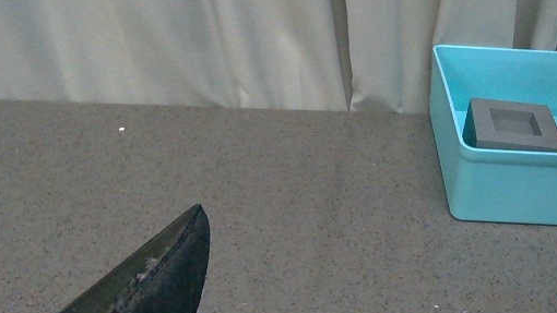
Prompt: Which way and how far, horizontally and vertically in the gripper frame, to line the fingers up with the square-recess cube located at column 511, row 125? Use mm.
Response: right 177 mm; down 167 mm

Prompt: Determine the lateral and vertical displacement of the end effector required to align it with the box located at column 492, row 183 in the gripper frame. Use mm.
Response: right 135 mm; down 188 mm

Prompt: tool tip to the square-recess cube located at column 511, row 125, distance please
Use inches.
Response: 17 in

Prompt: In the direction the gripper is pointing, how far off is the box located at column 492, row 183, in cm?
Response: 27 cm

